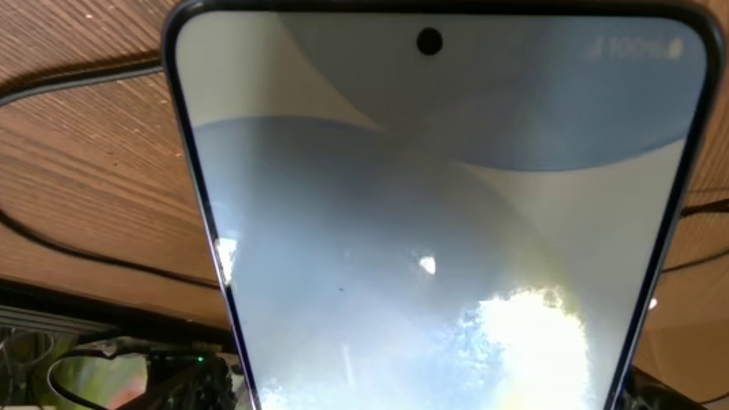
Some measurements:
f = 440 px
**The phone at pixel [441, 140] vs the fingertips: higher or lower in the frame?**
higher

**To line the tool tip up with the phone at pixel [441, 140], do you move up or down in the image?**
up

